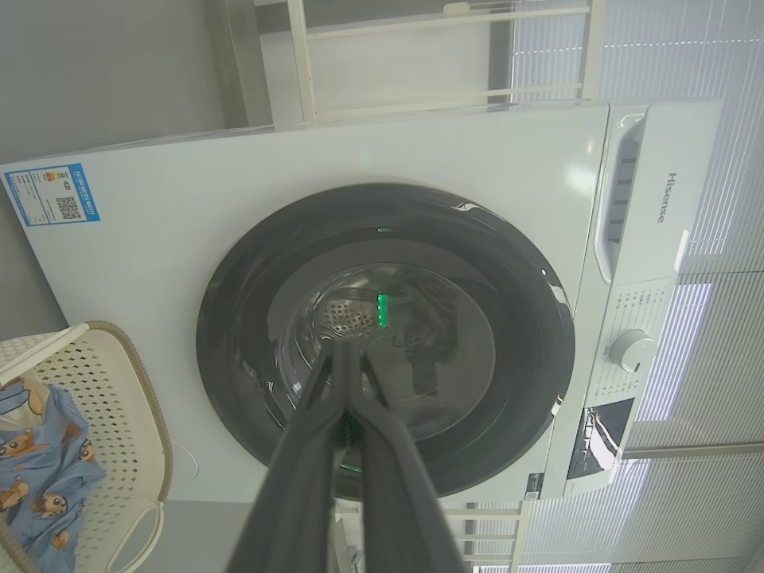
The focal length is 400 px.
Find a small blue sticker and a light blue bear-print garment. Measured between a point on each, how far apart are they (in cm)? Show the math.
Small blue sticker: at (51, 192), depth ≈ 44.4 cm
Light blue bear-print garment: at (37, 462), depth ≈ 41.4 cm
Difference in the image plane ≈ 30.0 cm
Depth difference = 44.4 − 41.4 = 3.0 cm
Distance = √(difference in the image plane² + depth difference²) = √(30.0² + 3.0²) = 30.1 cm
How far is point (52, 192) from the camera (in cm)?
44.3
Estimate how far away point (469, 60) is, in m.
1.065
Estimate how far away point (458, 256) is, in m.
0.426
